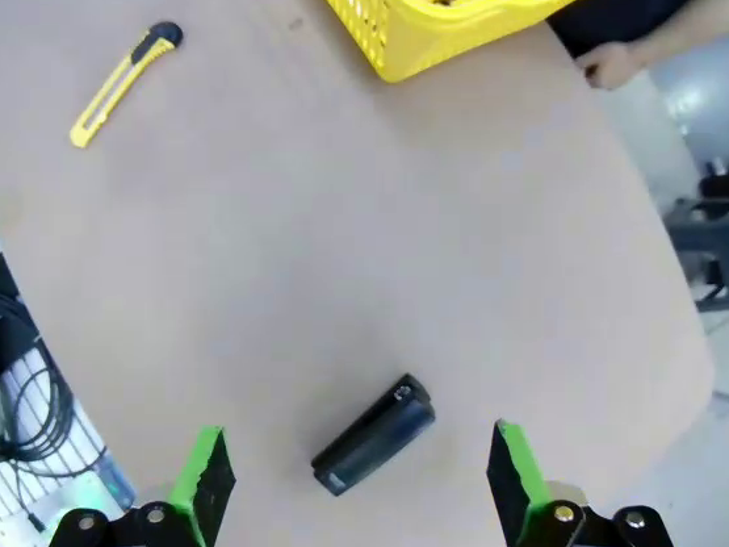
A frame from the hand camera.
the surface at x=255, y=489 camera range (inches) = 15.5
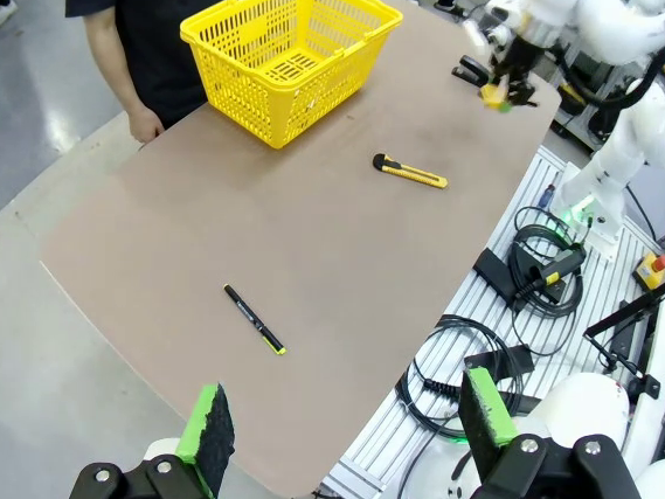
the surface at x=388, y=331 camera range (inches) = 24.7
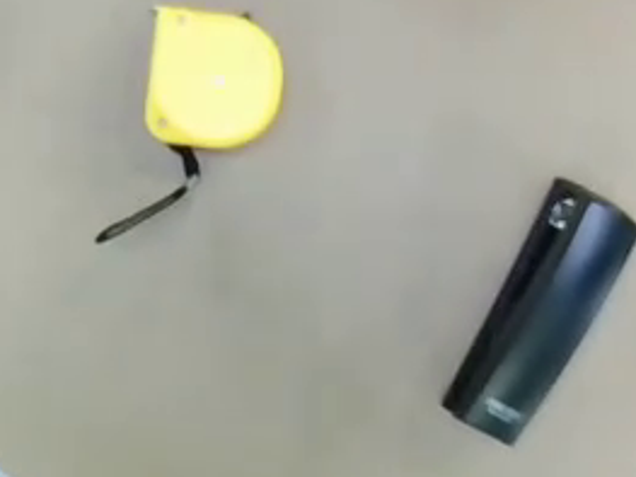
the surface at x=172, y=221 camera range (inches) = 15.6
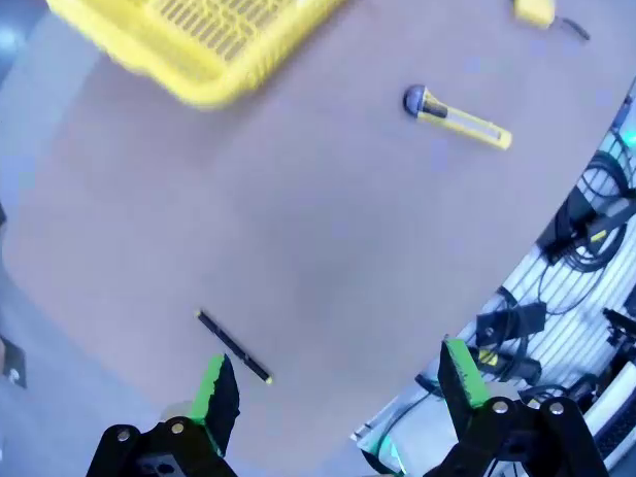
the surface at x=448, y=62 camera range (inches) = 15.7
